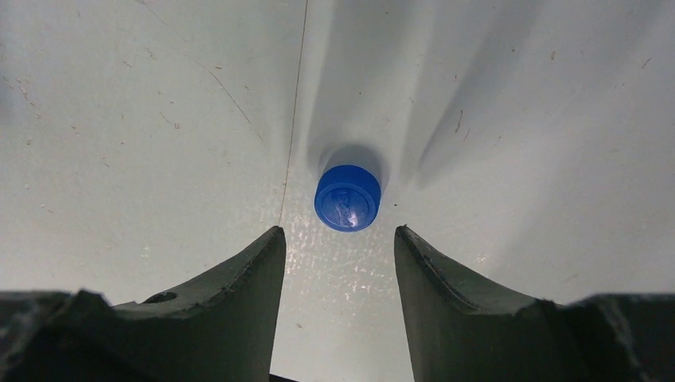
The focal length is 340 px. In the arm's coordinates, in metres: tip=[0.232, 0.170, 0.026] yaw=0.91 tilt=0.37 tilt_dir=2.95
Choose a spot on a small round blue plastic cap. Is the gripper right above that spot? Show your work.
Small round blue plastic cap: at (348, 190)
Going straight down, the gripper lands at: (341, 223)
Error right in the image ~ 0.003 m
Error up in the image ~ 0.017 m
Image right, in the arm's axes = (cos(yaw), sin(yaw)) = (cos(0.91), sin(0.91)) = (0.614, 0.790)
Image up, in the arm's axes = (-sin(yaw), cos(yaw)) = (-0.790, 0.614)
Move = error right * image right + error up * image up = 0.003 * (0.614, 0.790) + 0.017 * (-0.790, 0.614) = (-0.012, 0.013) m
Target = tip + move = (0.232, 0.170) + (-0.012, 0.013) = (0.220, 0.183) m
Length of the move = sqrt((-0.012)**2 + 0.013**2) = 0.018 m
Lined up (within 0.02 m)? 0.018 < 0.02, so yes
